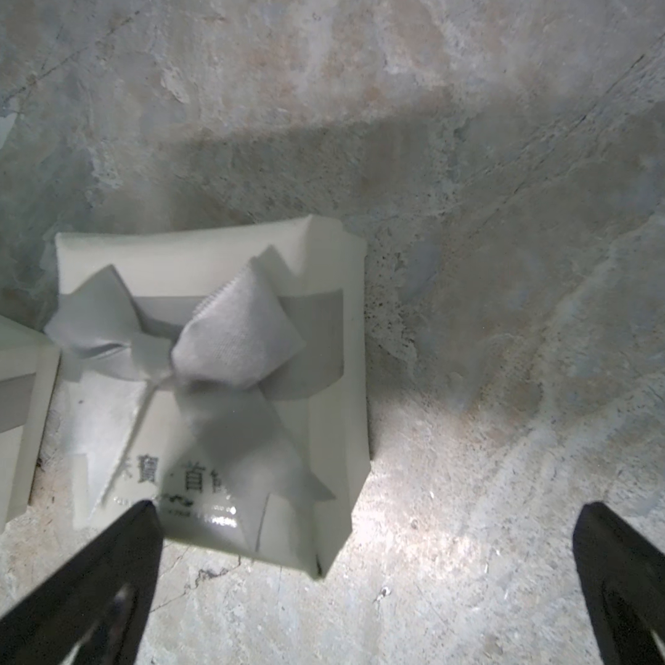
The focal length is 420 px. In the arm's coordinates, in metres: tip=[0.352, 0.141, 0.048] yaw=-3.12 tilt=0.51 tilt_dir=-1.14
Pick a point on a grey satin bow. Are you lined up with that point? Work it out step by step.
Grey satin bow: at (238, 339)
Spot straight below the gripper: (395, 448)
Error right in the picture ~ -0.023 m
Error up in the picture ~ 0.042 m
Picture right, in the arm's axes = (cos(yaw), sin(yaw)) = (cos(-3.12), sin(-3.12)) = (-1.000, -0.022)
Picture up, in the arm's axes = (-sin(yaw), cos(yaw)) = (0.022, -1.000)
Move = error right * picture right + error up * picture up = -0.023 * (-1.000, -0.022) + 0.042 * (0.022, -1.000) = (0.024, -0.041) m
Target = tip + move = (0.352, 0.141) + (0.024, -0.041) = (0.376, 0.100) m
Length of the move = sqrt(0.024**2 + (-0.041)**2) = 0.048 m
Lined up (within 0.02 m)? 0.048 >= 0.02, so no
